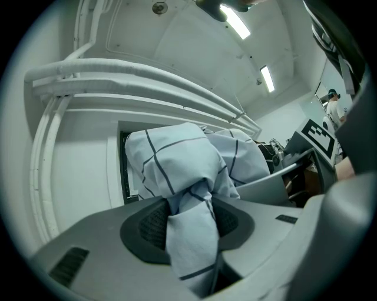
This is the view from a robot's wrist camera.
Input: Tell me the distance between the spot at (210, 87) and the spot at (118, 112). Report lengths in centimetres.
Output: about 240.1 cm
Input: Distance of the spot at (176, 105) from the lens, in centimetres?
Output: about 113.2 cm
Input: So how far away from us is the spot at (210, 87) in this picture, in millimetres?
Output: about 2203 mm
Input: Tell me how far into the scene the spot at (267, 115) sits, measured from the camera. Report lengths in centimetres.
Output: about 290.5 cm
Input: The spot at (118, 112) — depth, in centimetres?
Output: about 83.1 cm
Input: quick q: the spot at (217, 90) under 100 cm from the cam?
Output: no
